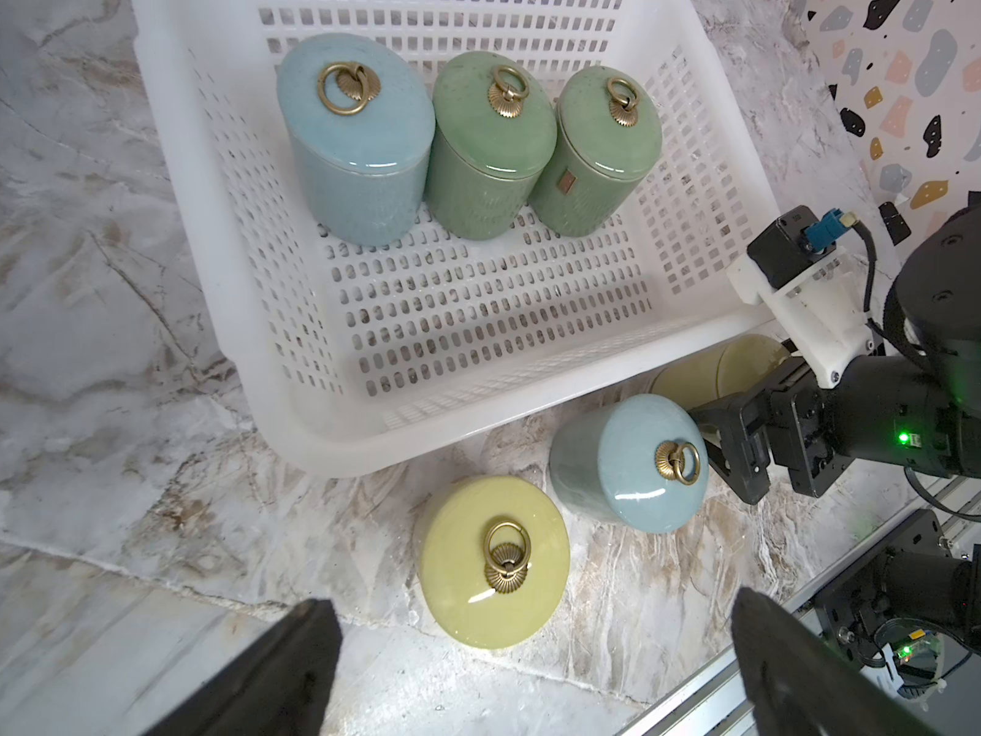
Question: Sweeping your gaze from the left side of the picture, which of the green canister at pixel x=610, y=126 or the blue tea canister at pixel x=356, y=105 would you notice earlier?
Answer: the blue tea canister

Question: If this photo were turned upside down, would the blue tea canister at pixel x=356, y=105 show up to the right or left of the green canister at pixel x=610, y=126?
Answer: right

